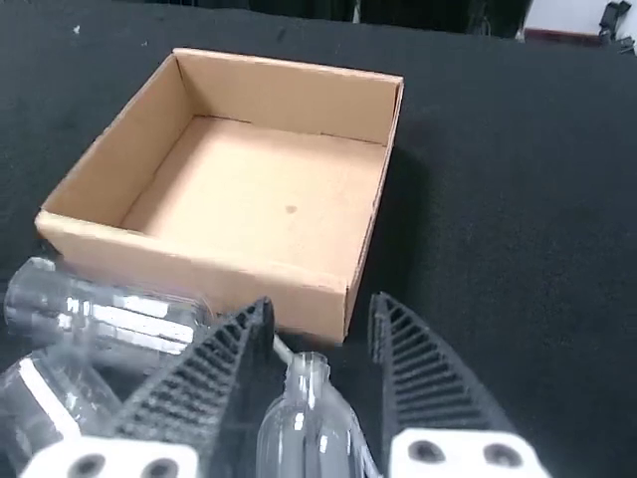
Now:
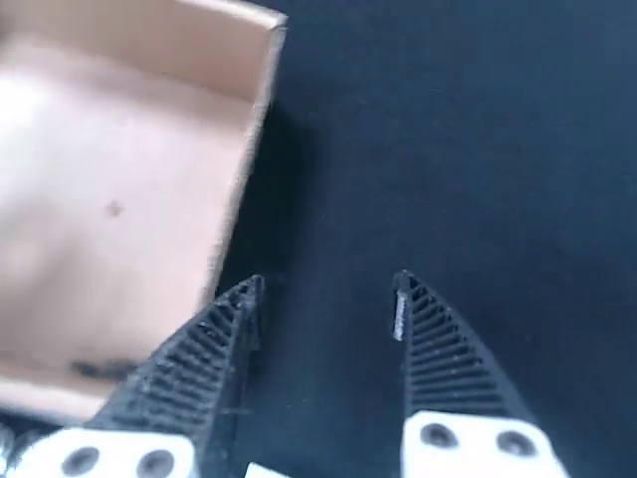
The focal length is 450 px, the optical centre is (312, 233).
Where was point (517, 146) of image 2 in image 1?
[596, 212]
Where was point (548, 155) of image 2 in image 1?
[629, 217]
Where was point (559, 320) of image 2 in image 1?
out of view
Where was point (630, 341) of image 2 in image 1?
out of view
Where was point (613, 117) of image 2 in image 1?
out of view
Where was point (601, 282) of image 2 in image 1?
out of view
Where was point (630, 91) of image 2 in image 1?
out of view
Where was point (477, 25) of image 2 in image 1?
[538, 116]
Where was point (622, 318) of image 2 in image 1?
out of view
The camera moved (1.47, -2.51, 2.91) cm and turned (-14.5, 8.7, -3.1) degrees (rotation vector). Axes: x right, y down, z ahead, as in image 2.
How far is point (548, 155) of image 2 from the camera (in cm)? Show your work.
In image 1: (629, 217)
Lens distortion: small
Corrected for the turn = (629, 217) rotated by (14.5, -8.7, 3.1) degrees = (548, 121)
Shift in y = 121 − 155 = -34 px
Pixels from centre = 121 − 233 = -112 px
Depth = (focal length × move down − pixels from centre × move ahead) / shift = (450 × (-2.51) − (-112) × 2.91) / (-34) = (-1129.5 − (-325.92)) / (-34) = -803.58 / (-34) = 23.6 cm
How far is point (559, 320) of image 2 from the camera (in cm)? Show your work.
In image 1: out of view, so can't triangulate
Depth ≈ 20.4 cm
